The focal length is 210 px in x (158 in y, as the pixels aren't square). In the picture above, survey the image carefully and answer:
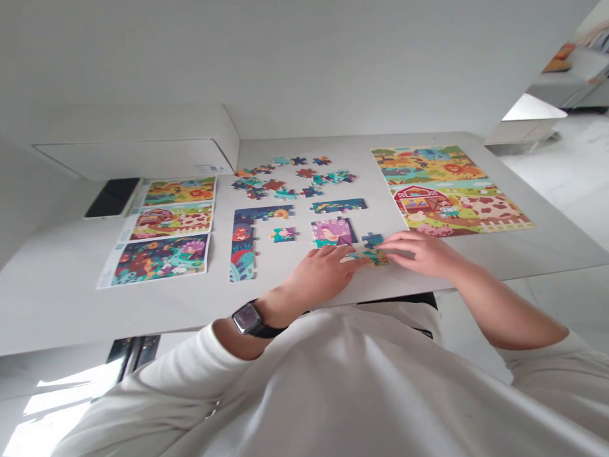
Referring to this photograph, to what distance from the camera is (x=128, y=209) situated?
1.913ft

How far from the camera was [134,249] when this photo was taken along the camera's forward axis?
501 mm

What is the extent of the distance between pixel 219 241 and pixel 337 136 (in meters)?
0.625

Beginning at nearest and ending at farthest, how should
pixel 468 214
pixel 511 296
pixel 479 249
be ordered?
pixel 511 296 < pixel 479 249 < pixel 468 214

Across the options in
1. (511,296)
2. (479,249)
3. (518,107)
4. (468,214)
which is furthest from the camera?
(518,107)

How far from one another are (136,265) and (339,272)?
1.341ft

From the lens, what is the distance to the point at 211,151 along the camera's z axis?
58.9cm

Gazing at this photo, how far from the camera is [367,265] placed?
1.301 ft

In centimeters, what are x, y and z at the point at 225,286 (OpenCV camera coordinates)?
(-14.0, 14.4, 40.9)

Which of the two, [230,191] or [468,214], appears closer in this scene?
[468,214]

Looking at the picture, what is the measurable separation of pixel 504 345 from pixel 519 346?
20 millimetres

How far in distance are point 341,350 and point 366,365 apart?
49mm

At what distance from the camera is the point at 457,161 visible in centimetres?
58.7

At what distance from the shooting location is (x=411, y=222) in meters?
0.452

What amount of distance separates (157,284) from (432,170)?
0.764 meters

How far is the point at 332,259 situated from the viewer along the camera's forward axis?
332mm

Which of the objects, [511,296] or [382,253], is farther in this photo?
[382,253]

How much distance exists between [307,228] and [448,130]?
30.01 inches

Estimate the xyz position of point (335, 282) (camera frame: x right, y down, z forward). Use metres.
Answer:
(0.050, 0.113, 0.311)

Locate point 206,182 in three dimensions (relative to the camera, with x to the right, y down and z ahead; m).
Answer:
(-0.247, -0.156, 0.614)

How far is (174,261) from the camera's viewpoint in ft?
1.514

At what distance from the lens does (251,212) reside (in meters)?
0.529
